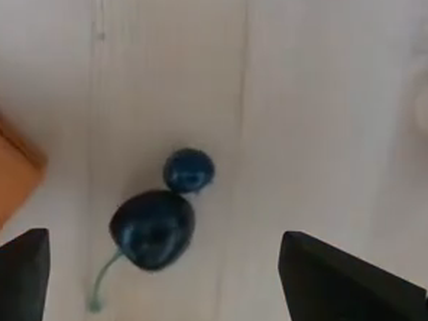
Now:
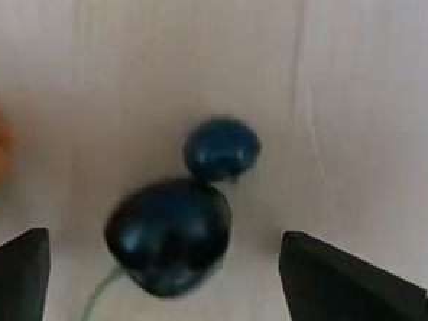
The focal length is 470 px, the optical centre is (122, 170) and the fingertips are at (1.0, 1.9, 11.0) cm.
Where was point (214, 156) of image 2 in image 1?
[183, 176]
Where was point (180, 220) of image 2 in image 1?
[160, 219]
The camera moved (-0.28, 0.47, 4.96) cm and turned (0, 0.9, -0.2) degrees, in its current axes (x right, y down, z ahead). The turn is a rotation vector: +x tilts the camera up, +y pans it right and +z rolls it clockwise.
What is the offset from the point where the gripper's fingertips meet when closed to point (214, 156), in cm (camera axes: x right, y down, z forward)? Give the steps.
Same point in image 1: (183, 176)
Lens distortion: small
Corrected for the turn = (183, 176) rotated by (0, -0.9, 0.2) degrees = (175, 176)
Disparity in x = 175 − 214 = -39 px
Pixels from centre = 175 − 122 = 53 px
Depth = (focal length × move right − pixels from centre × move ahead) / disparity = (470 × (-0.28) − 53 × 4.96) / (-39) = (-131.6 − 262.88) / (-39) = -394.48 / (-39) = 10.1 cm
Right of the camera = (x − centre x) × depth / focal length = (214 − 122) × 10.1 / 470 = 2.0 cm
Down from the camera = (y − centre y) × depth / focal length = (156 − 170) × 10.1 / 470 = -0.3 cm
From the fingertips = (right, down, depth) − fingertips = (2.0, -0.3, 10.1) − (1.0, 1.9, 11.0) = (1.0, -2.2, -0.9) cm
Between the fingers? no
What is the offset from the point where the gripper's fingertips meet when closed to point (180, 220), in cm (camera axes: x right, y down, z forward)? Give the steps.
Same point in image 1: (160, 219)
Lens distortion: small
Corrected for the turn = (160, 219) rotated by (0, -0.9, 0.2) degrees = (152, 219)
Disparity in x = 152 − 180 = -28 px
Pixels from centre = 152 − 122 = 30 px
Depth = (focal length × move right − pixels from centre × move ahead) / disparity = (470 × (-0.28) − 30 × 4.96) / (-28) = (-131.6 − 148.8) / (-28) = -280.4 / (-28) = 10.0 cm
Right of the camera = (x − centre x) × depth / focal length = (180 − 122) × 10.0 / 470 = 1.2 cm
Down from the camera = (y − centre y) × depth / focal length = (220 − 170) × 10.0 / 470 = 1.1 cm
From the fingertips = (right, down, depth) − fingertips = (1.2, 1.1, 10.0) − (1.0, 1.9, 11.0) = (0.2, -0.8, -1.0) cm
Between the fingers? maybe
